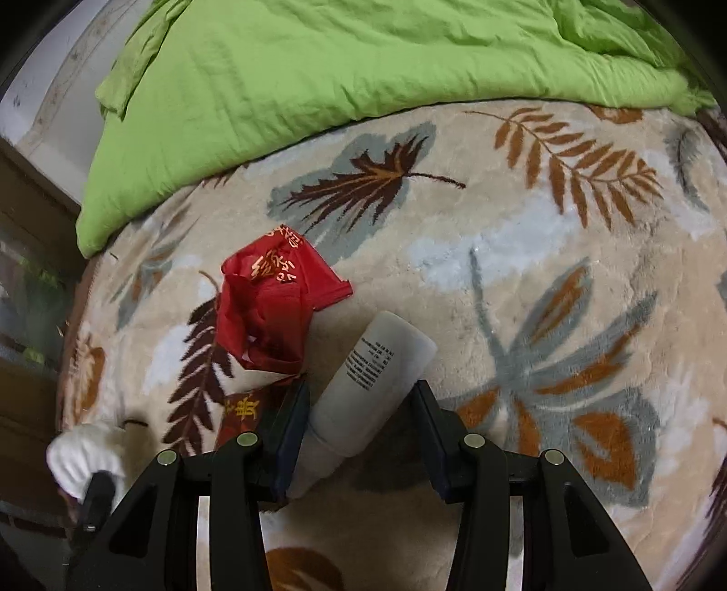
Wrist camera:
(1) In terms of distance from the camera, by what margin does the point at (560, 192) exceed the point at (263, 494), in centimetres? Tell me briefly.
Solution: Around 6.5 centimetres deeper.
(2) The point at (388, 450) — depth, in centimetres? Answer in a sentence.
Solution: It's roughly 11.4 centimetres from the lens.
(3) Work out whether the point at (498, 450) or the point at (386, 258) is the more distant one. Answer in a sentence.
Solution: The point at (386, 258), it's more distant.
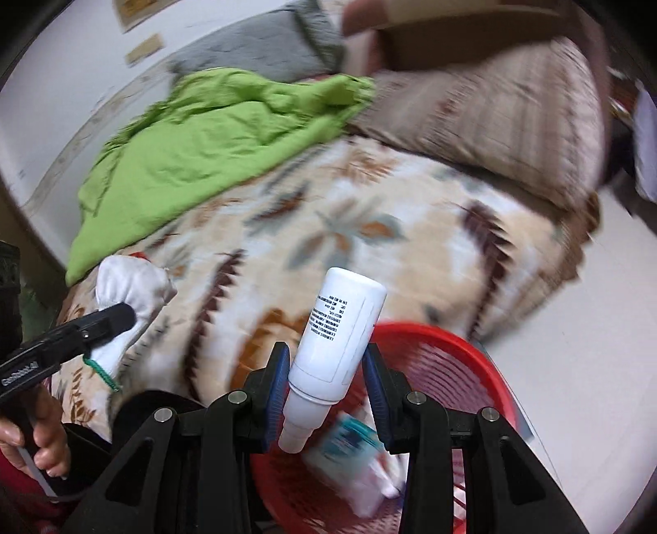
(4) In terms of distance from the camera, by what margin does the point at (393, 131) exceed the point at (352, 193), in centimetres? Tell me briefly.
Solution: Around 6.6 centimetres deeper.
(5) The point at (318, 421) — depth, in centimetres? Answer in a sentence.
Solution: It's roughly 11.0 centimetres from the lens.
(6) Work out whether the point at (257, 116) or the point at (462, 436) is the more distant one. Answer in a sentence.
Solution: The point at (257, 116), it's more distant.
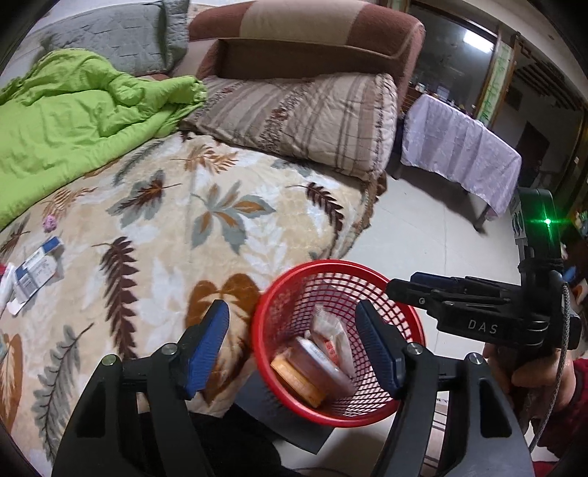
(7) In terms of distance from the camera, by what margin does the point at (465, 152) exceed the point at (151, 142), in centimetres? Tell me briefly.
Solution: Around 69.0 centimetres deeper.
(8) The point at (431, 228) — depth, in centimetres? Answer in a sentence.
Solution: It's roughly 125.3 centimetres from the lens.
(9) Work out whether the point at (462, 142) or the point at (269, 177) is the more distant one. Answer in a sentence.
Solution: The point at (462, 142), it's more distant.
